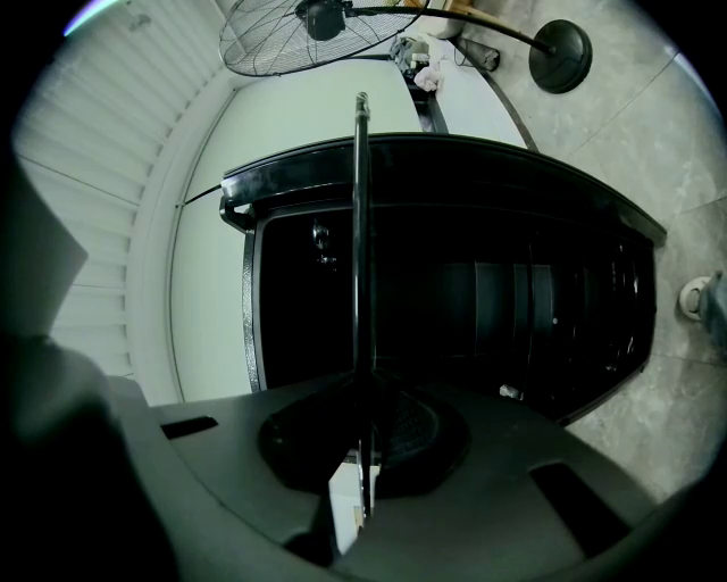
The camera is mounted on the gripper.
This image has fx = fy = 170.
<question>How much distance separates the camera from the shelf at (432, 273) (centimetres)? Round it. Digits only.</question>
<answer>47</answer>
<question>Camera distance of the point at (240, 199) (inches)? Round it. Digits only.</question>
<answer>7</answer>
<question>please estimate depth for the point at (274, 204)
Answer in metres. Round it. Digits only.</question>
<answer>0.19</answer>
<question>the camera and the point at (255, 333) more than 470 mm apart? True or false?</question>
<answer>False.</answer>
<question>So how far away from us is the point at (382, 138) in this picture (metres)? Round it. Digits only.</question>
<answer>0.13</answer>
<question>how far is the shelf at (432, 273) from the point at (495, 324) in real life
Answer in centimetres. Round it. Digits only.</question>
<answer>25</answer>
